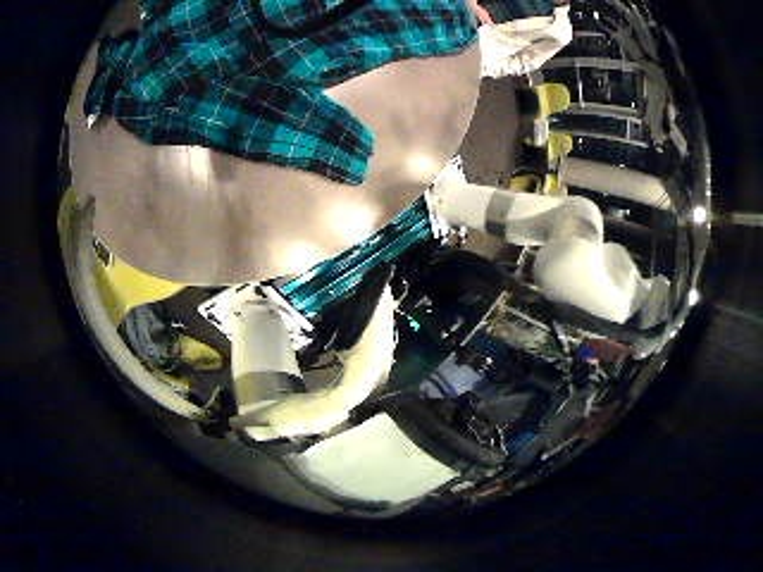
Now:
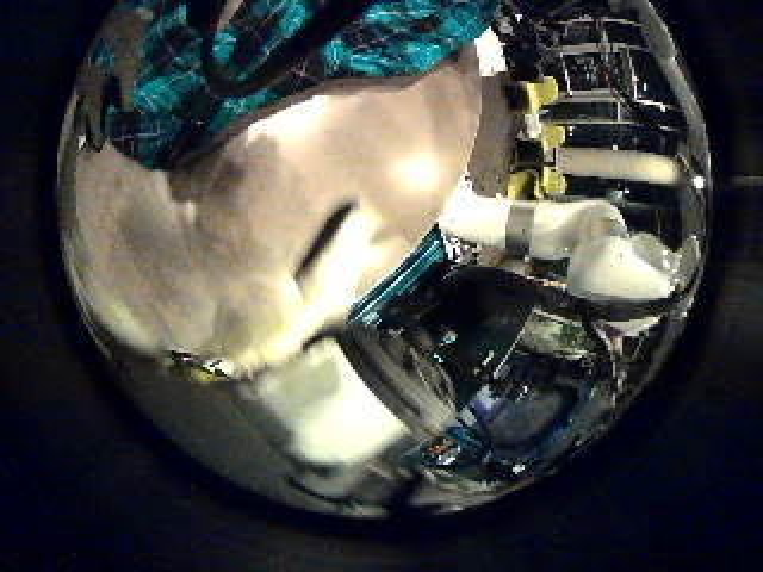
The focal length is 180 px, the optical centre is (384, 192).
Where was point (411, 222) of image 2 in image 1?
[397, 189]
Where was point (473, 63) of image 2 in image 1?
[474, 59]
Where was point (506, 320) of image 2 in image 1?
[480, 297]
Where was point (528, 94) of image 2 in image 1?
[539, 100]
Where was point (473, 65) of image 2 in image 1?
[474, 62]
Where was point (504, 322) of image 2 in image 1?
[477, 299]
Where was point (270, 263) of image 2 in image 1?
[275, 202]
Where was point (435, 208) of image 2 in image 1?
[420, 182]
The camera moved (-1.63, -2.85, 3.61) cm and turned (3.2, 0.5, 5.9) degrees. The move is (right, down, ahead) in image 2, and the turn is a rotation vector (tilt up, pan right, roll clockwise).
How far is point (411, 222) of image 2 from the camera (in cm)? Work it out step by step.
In image 1: (397, 189)
Lens distortion: small
Without the rotation = (397, 189) rotated by (-3.2, -0.5, -5.9) degrees = (396, 198)
Disparity in y = 198 - 222 = -24 px
Pixels from centre = 198 - 192 = 6 px
Depth = (focal length * move down - pixels from centre * move ahead) / disparity = (180 * (-2.85) - 6 * 3.61) / (-24) = (-513 - 21.66) / (-24) = -534.66 / (-24) = 22.3 cm
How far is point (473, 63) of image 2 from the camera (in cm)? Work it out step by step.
In image 1: (474, 59)
Lens distortion: too large to triangulate
Estimated depth ~ 29.1 cm
